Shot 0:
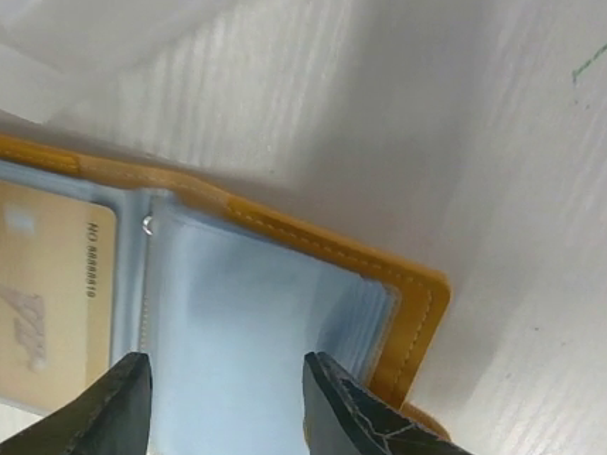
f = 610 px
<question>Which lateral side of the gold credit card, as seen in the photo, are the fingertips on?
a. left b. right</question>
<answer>b.</answer>
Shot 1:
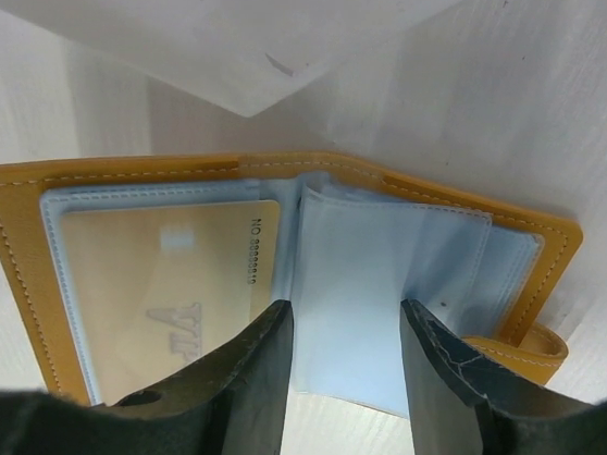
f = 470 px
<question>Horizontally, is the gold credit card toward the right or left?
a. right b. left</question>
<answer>b.</answer>
